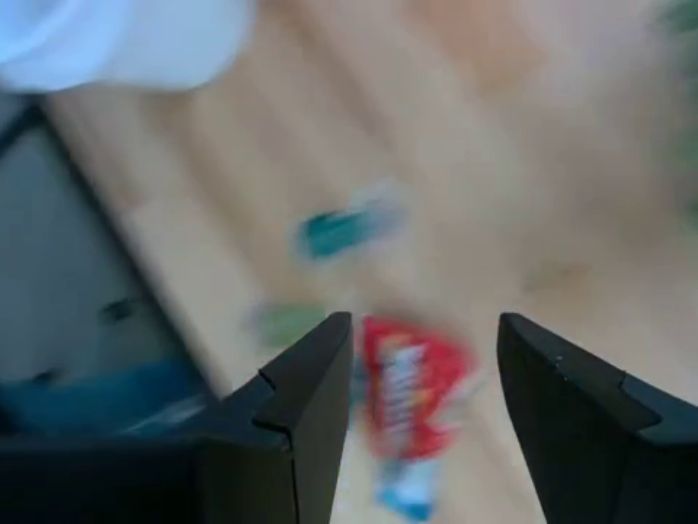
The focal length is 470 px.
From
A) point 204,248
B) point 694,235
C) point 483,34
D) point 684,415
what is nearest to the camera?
point 684,415

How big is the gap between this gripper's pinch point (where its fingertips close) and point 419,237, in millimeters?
157

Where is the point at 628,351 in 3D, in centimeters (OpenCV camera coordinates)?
(14.0, 4.5, 22.5)

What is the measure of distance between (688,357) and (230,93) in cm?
29.2

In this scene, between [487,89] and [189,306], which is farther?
[189,306]

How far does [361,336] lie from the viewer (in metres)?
0.28

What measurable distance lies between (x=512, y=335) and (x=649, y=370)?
0.588ft

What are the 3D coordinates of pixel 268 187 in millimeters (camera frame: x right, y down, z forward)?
(-48, -46, 293)

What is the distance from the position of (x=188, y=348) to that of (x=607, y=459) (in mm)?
303

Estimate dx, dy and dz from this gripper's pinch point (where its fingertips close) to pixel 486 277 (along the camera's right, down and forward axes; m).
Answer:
(0.053, -0.010, 0.140)

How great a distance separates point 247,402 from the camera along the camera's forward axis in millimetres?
68

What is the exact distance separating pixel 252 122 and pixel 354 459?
8.37 inches

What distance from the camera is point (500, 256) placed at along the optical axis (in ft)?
0.80

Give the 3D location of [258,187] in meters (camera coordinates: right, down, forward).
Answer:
(-0.055, -0.046, 0.296)

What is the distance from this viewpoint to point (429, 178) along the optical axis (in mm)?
255

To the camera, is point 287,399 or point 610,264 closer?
point 287,399

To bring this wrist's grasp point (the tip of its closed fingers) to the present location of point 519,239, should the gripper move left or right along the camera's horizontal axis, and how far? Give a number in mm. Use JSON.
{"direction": "right", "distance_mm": 68}

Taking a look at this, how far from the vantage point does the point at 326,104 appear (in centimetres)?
27.4

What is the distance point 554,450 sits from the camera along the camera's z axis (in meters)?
0.08

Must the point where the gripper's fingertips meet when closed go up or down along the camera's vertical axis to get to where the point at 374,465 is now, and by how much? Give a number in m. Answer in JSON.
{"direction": "down", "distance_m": 0.104}

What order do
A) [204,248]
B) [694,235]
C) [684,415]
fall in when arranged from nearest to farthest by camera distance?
[684,415]
[694,235]
[204,248]

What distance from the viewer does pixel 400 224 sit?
263 mm

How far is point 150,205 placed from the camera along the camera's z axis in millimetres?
328

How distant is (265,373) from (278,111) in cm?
23.6

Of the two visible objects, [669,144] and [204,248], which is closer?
[669,144]

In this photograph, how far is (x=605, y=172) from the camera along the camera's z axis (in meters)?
0.22

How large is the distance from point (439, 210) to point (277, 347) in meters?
0.13
